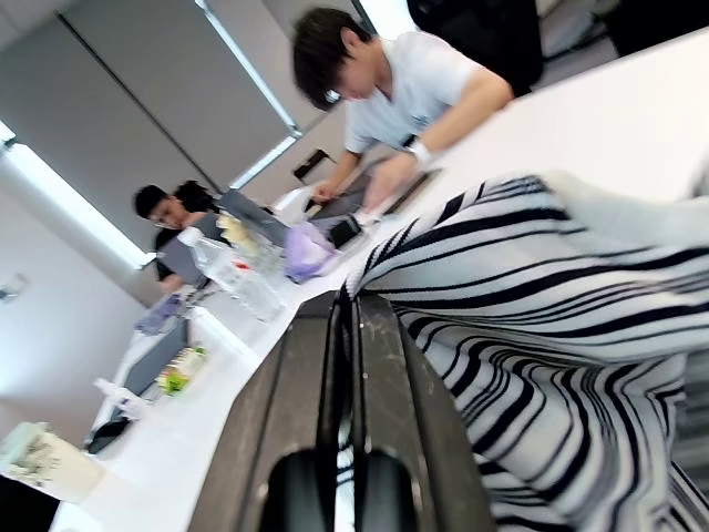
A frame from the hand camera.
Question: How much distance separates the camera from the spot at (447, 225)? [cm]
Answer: 9.0 cm

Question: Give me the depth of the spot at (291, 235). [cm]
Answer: 70.7 cm

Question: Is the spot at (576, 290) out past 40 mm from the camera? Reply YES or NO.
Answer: YES

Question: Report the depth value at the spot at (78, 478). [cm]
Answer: 53.0 cm

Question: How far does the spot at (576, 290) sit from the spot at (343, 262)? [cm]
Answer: 55.9 cm

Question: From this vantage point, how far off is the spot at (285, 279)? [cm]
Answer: 77.8 cm

